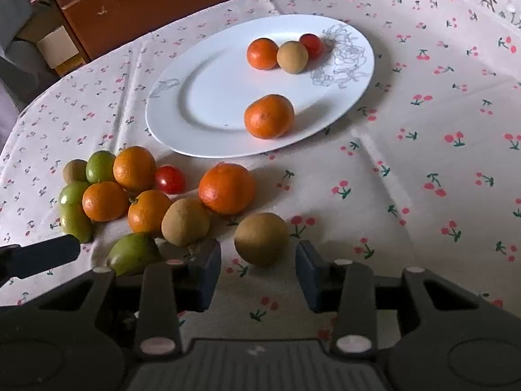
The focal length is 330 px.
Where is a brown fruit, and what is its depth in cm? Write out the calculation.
Pixel: (261, 239)
Edge pixels: (246, 262), (275, 214)
Size in pixels = √((275 − 246)² + (262 − 214)²) = 56 px
Physical size ≈ 2.8 cm
Depth = focal length × physical size ÷ size in pixels = 330 × 2.8 ÷ 56 = 16.5 cm
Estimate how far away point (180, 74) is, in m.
0.318
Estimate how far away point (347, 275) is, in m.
0.087
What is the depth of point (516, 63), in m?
0.192
